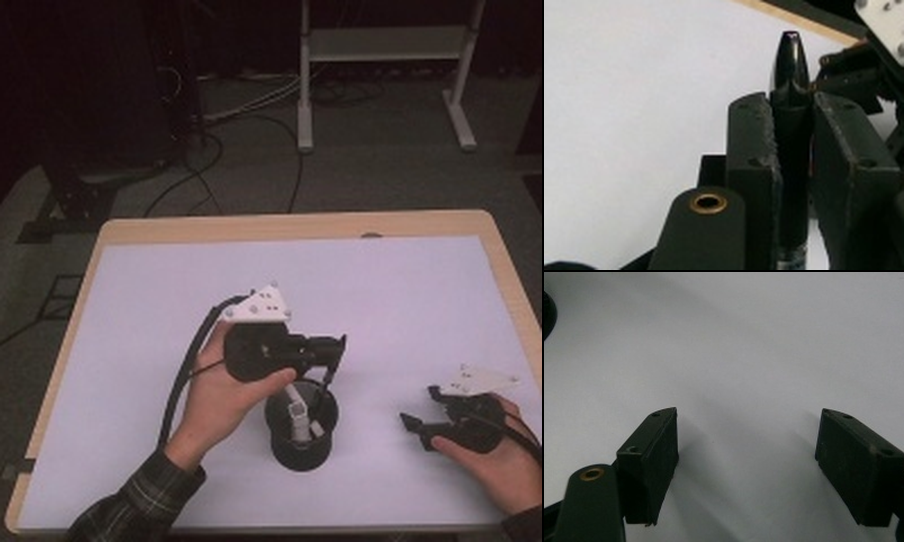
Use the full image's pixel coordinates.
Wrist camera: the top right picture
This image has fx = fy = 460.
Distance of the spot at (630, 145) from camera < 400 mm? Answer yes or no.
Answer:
yes
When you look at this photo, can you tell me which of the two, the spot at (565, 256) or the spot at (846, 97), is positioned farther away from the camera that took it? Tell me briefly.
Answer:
The spot at (846, 97) is further.
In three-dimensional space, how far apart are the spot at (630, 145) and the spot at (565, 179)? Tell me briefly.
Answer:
They're about 46 mm apart.
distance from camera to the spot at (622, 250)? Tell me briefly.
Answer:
I'd say 260 mm.
